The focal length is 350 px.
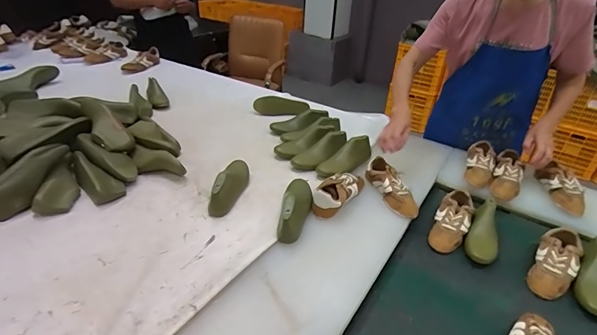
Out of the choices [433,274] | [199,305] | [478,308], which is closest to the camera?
[199,305]

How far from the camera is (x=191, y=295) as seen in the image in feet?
2.238

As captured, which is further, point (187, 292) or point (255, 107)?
point (255, 107)

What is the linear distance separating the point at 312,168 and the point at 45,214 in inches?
28.05

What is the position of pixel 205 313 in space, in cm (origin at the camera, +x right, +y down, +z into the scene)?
(-17.1, 27.0, 64.5)

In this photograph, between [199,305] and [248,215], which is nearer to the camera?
[199,305]

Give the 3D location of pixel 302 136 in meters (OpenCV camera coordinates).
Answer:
(0.014, -0.106, 1.197)

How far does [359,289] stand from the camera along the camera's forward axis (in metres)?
0.751

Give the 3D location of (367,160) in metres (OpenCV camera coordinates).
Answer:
(0.225, -0.023, 1.131)

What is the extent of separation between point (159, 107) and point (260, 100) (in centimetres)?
39.8

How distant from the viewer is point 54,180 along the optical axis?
0.850 metres

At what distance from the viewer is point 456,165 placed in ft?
3.956

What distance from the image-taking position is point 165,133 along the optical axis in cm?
108.7

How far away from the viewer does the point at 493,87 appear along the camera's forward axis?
111.1cm

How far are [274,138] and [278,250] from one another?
555 mm

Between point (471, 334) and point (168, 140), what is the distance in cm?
91.4

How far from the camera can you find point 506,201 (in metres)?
1.043

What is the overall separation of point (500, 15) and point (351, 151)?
0.590 m

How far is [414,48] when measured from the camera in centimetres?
116.1

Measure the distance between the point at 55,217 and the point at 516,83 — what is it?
1351 millimetres

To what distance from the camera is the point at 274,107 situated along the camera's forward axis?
4.757 ft

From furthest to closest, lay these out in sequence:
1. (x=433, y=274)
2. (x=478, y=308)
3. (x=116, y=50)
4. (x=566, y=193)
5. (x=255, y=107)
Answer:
(x=116, y=50) → (x=255, y=107) → (x=566, y=193) → (x=433, y=274) → (x=478, y=308)

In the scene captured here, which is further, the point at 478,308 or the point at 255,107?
the point at 255,107
